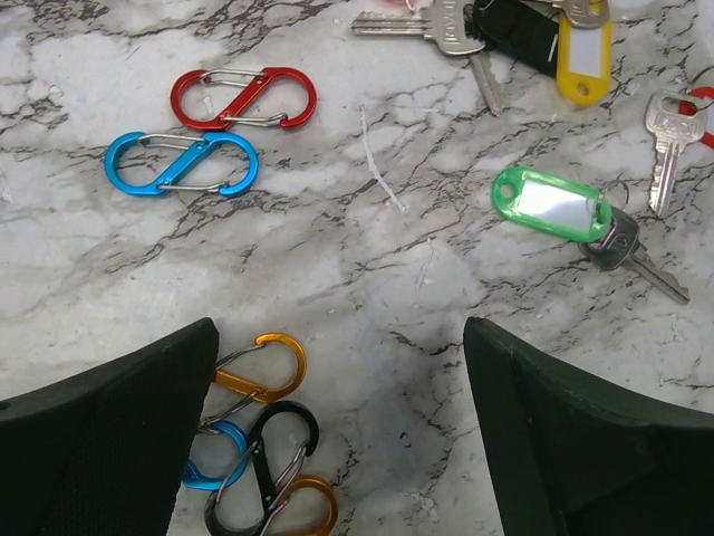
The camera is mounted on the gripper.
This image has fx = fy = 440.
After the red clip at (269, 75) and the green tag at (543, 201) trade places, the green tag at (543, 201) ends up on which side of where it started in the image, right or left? Left.
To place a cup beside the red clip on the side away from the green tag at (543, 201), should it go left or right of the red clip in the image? Left.
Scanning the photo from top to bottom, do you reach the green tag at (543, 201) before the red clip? No.
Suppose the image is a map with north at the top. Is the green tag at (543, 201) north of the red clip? No.
